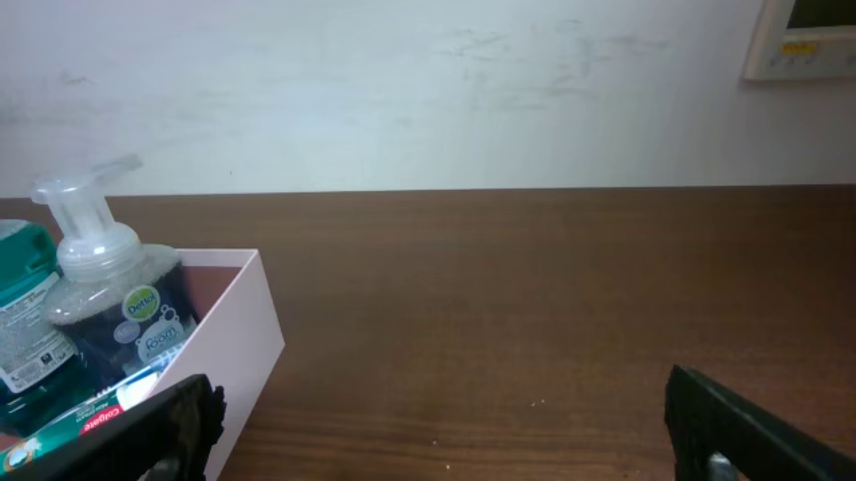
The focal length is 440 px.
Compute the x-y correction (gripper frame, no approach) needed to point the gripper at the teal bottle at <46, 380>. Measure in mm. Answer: left: 252 mm; down: 132 mm
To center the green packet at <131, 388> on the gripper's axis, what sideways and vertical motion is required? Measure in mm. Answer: left: 183 mm; down: 124 mm
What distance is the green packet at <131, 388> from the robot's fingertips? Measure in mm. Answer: ~258 mm
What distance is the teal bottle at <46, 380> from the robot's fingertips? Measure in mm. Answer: ~320 mm
